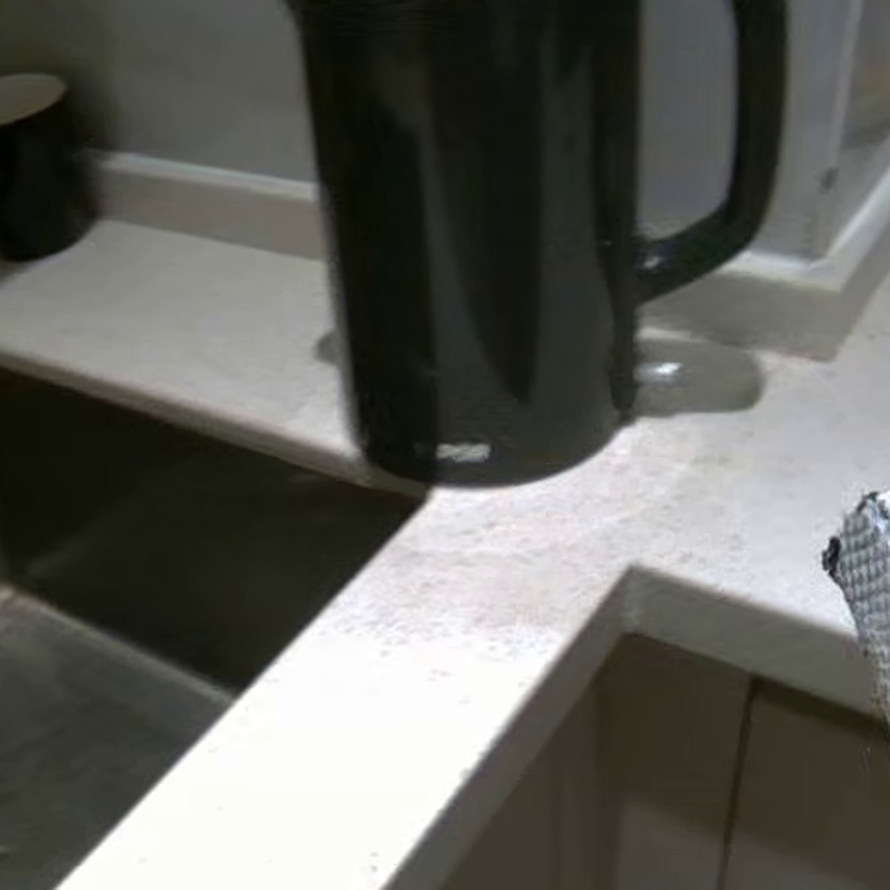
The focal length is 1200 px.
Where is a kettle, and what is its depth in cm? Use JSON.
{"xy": [463, 13], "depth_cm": 42.7}
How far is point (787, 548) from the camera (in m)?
0.49
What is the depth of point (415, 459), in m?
0.56
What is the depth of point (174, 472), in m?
0.69
